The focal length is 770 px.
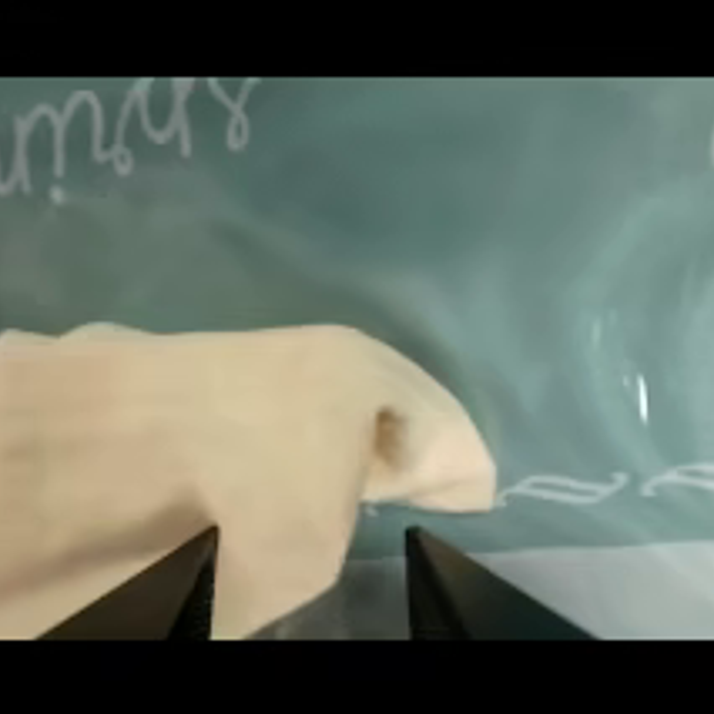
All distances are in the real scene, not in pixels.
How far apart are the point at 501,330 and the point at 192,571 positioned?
9.3 cm

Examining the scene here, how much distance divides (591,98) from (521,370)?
6.6 centimetres

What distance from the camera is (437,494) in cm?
21.0

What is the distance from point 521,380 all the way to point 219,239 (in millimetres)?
84

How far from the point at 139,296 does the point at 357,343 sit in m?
0.059

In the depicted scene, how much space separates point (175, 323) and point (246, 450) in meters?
0.039

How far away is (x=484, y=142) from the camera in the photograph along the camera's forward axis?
0.552 ft

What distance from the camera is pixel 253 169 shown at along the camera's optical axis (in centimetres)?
18.0

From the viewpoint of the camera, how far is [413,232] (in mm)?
182

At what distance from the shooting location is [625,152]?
0.538 feet

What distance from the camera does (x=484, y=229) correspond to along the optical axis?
0.179 meters

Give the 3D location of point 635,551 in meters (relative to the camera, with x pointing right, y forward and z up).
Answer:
(0.078, 0.219, -0.055)

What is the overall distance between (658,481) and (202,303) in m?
0.128

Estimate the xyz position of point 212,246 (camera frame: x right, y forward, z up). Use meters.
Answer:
(-0.036, 0.191, 0.028)

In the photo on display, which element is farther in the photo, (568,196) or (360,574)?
(360,574)

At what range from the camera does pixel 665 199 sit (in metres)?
0.168

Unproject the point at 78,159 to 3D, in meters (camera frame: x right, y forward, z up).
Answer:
(-0.068, 0.187, 0.048)

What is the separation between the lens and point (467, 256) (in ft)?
0.600

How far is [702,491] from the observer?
0.205m
